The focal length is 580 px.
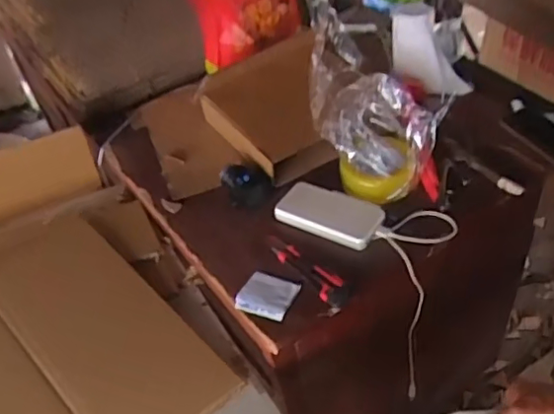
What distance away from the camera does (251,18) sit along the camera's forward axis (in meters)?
1.210

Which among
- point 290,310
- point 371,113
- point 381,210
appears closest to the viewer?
point 290,310

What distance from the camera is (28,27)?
124.7cm

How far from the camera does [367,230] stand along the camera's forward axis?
887 mm

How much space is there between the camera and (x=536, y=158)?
100.8cm

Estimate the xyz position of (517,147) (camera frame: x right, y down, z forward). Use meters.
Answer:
(0.440, -0.108, 1.042)

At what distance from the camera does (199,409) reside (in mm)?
787

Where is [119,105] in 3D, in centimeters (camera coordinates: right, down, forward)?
(-31.7, -20.1, 125.7)

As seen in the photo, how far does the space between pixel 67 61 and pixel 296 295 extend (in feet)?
2.381

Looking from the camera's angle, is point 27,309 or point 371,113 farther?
point 371,113

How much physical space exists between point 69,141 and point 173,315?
444 millimetres

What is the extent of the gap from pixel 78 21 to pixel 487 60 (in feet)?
4.903

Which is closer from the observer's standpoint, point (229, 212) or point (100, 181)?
point (229, 212)

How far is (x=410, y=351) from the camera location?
98.4 centimetres

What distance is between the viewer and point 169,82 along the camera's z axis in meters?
1.299

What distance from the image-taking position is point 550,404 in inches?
19.66

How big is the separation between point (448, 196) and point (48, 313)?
648mm

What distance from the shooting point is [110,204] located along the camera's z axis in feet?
3.724

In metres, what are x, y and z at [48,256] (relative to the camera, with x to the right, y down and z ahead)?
(-0.375, 0.086, 0.997)

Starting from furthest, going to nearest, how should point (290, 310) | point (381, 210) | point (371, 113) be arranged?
point (371, 113)
point (381, 210)
point (290, 310)

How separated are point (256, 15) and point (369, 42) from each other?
34.9cm

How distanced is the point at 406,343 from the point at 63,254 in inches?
23.44

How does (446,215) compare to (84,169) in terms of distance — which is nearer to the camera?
(446,215)
